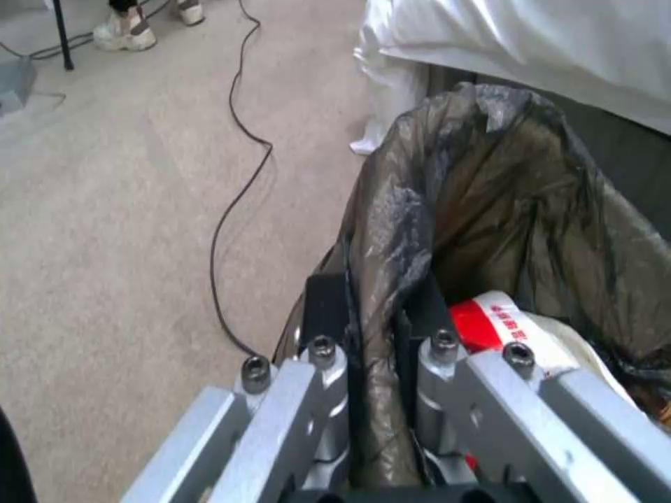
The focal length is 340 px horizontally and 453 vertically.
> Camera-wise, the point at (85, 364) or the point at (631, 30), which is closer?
point at (631, 30)
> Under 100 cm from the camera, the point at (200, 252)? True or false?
true
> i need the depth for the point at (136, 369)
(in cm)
61.2
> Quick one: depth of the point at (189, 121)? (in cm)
107.0
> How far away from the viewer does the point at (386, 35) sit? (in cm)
69.0
